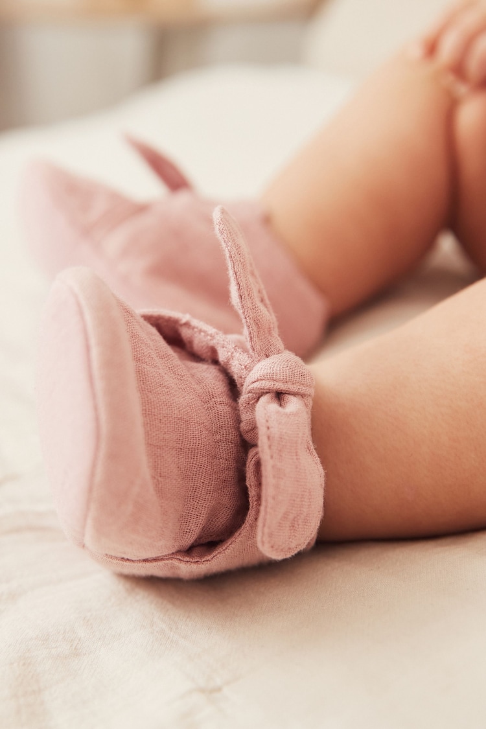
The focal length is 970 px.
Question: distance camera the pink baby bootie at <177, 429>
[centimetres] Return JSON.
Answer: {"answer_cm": 25.3}

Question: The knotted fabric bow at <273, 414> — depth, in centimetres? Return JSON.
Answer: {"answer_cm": 25.1}

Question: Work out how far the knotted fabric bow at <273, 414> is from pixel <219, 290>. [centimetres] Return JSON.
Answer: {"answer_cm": 13.3}

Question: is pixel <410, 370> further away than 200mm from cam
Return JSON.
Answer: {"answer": true}

